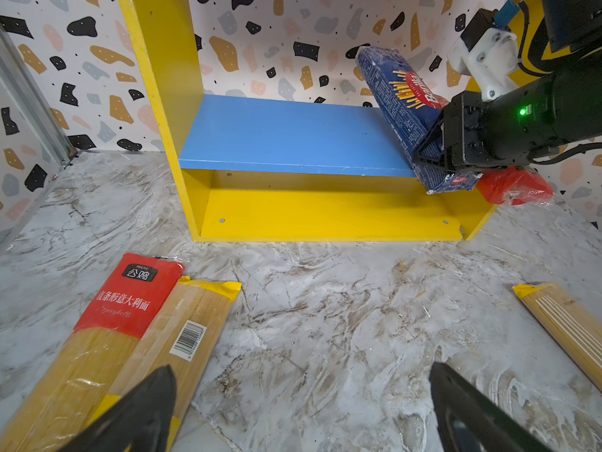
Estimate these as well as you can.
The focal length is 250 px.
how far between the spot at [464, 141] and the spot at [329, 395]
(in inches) 11.5 inches
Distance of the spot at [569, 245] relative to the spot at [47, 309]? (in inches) 35.1 inches
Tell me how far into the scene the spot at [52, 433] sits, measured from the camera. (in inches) 8.7 inches
